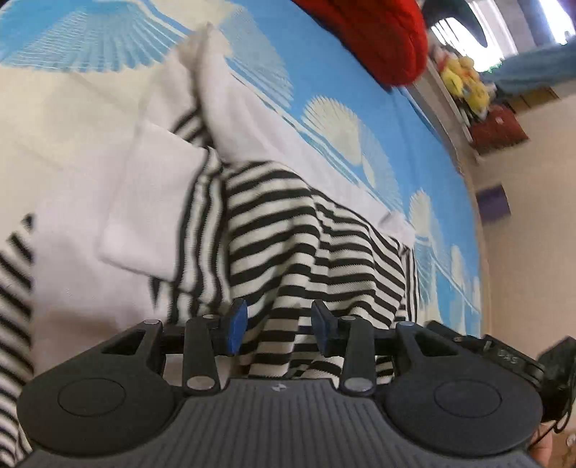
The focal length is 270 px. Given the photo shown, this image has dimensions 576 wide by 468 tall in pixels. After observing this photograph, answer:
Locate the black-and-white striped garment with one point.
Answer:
(288, 230)

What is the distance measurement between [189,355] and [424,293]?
1.644 feet

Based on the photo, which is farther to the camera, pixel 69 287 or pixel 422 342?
pixel 69 287

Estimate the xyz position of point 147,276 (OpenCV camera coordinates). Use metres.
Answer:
(-0.090, 0.024, 0.163)

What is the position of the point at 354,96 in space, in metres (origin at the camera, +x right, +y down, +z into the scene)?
(0.149, -0.294, 0.476)

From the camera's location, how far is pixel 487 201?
1.20 metres

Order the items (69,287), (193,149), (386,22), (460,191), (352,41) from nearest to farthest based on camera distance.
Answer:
(69,287) → (193,149) → (386,22) → (352,41) → (460,191)

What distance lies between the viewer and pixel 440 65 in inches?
40.31

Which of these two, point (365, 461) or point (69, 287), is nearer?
point (365, 461)

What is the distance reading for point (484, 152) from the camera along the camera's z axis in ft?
3.97

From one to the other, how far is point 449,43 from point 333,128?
1937mm

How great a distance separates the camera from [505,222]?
3.938ft

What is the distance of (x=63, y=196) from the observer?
135mm

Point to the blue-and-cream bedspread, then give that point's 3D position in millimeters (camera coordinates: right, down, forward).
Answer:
[324, 71], at (80, -311, 420)

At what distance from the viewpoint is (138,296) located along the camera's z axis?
15.7cm

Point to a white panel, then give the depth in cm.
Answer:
(151,201), 17.2 cm

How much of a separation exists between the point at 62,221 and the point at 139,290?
7.3cm

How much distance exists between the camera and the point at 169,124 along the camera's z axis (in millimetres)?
193

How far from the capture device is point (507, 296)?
3.402 feet

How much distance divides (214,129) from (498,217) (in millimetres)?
1713
